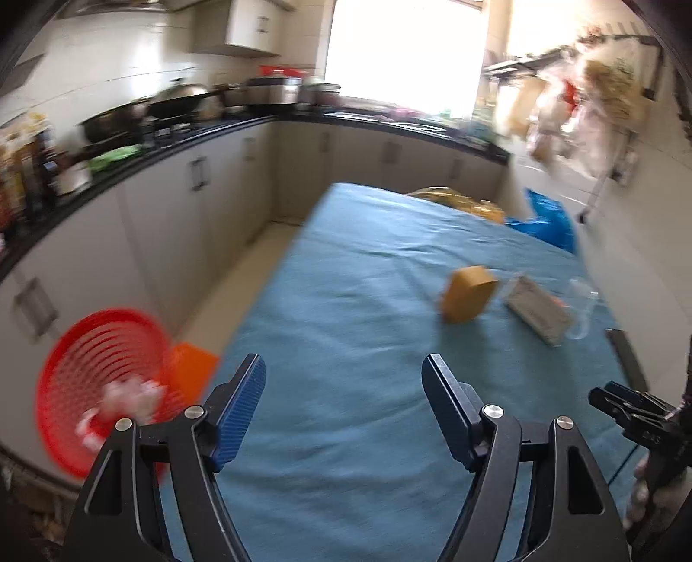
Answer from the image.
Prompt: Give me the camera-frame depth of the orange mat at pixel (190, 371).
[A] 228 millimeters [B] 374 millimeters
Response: B

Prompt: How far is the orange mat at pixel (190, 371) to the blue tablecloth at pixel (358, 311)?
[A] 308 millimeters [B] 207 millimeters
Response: A

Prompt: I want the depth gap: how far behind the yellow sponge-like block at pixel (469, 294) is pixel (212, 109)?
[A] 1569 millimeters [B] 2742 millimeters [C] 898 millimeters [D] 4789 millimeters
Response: C

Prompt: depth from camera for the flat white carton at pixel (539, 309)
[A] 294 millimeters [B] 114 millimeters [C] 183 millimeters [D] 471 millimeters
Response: A

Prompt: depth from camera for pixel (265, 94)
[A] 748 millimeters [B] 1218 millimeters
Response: B

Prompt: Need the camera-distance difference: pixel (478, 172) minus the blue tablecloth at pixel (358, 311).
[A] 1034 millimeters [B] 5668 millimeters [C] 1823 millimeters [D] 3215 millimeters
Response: A

